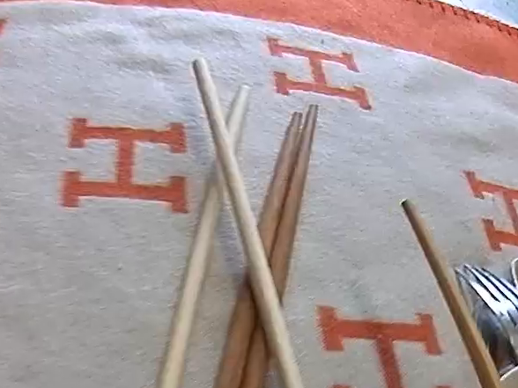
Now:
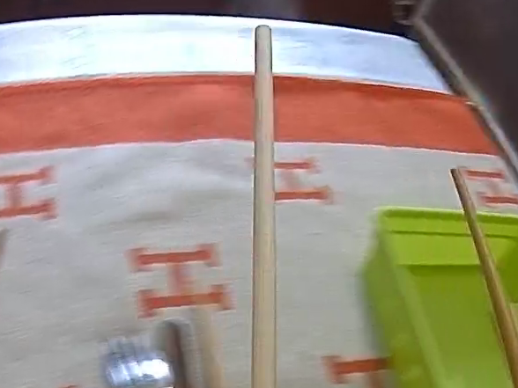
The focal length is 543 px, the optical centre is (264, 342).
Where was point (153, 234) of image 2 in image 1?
[481, 160]
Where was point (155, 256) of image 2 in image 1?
[488, 185]
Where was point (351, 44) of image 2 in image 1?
out of view
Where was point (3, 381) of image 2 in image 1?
[342, 291]
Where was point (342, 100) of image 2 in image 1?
out of view
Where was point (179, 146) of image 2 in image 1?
[479, 77]
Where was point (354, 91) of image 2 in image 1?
out of view
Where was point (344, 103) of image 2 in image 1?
out of view
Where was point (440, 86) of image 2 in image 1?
out of view
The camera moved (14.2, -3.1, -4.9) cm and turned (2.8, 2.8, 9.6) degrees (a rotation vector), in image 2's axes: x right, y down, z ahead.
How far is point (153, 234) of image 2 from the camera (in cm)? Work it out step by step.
Match in image 1: (481, 160)
Lens distortion: too large to triangulate
Estimated depth ≈ 29.9 cm
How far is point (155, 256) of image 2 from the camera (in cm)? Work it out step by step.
Match in image 1: (488, 185)
Lens distortion: too large to triangulate
Estimated depth ≈ 29.3 cm
